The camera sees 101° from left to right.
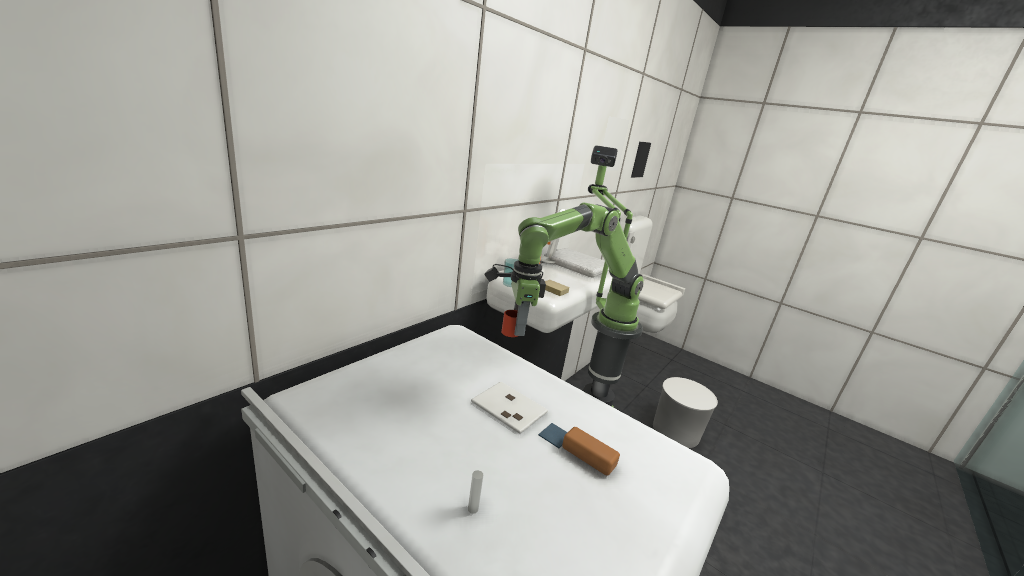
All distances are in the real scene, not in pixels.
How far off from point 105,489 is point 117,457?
0.074 m

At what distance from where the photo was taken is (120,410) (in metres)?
0.866

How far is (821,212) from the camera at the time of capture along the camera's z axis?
2615 millimetres

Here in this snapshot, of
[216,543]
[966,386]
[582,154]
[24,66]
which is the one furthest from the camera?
[966,386]

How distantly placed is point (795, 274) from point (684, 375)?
3.199ft

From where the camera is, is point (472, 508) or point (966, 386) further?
point (966, 386)

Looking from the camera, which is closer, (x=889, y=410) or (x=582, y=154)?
(x=582, y=154)

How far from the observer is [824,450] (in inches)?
95.62

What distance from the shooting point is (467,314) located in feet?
5.452

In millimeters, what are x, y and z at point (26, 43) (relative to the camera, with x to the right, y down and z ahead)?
(-708, -357, 618)

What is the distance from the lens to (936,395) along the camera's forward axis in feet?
8.102

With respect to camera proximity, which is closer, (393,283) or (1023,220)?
(393,283)

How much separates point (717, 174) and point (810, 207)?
59.6 cm

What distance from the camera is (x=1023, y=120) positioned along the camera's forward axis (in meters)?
2.049

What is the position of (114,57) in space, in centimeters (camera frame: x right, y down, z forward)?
(-64.9, -37.6, 69.1)

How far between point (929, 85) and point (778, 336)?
1.596 meters

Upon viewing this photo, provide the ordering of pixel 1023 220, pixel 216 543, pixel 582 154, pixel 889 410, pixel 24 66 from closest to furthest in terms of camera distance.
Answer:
pixel 24 66, pixel 216 543, pixel 582 154, pixel 1023 220, pixel 889 410

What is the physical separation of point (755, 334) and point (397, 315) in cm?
266.2

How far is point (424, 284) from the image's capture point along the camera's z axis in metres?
1.428

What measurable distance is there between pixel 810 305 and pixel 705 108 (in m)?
1.480

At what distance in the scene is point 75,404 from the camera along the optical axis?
0.805m

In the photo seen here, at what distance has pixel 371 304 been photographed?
128.0 cm

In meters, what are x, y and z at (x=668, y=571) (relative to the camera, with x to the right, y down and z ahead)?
(0.269, 0.487, 0.728)
